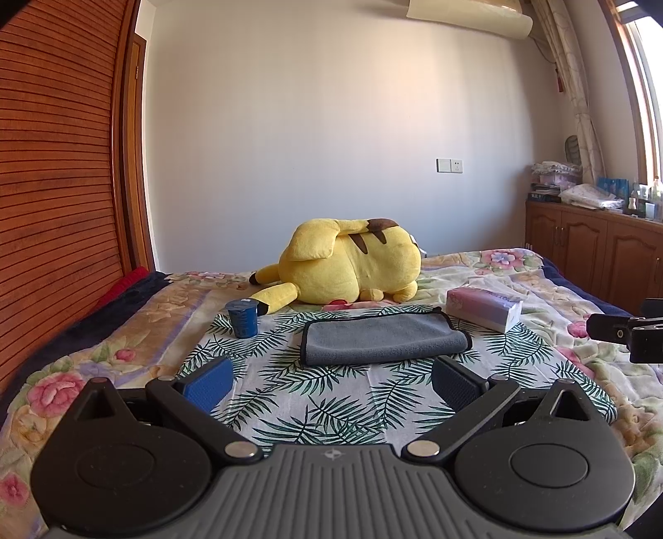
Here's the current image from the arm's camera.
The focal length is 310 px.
Query: If both were equally far from the lens, would the blue cup block more of the view behind it than the yellow plush toy?
Result: No.
Query: With col = 1 - int(2 * x / width), which index would the tissue pack get, column 0 or column 1?
Result: Column 0.
Query: To widen the gap between the yellow plush toy and the blue cup by moving only the blue cup, should it be shoved right or left in the image?
Result: Left.
Query: If the tissue pack is to end up where the yellow plush toy is now, must it go left or right in the camera view?
Result: Left.
Query: Would it be a mistake to say the blue cup is bigger than the yellow plush toy?
Result: Yes.
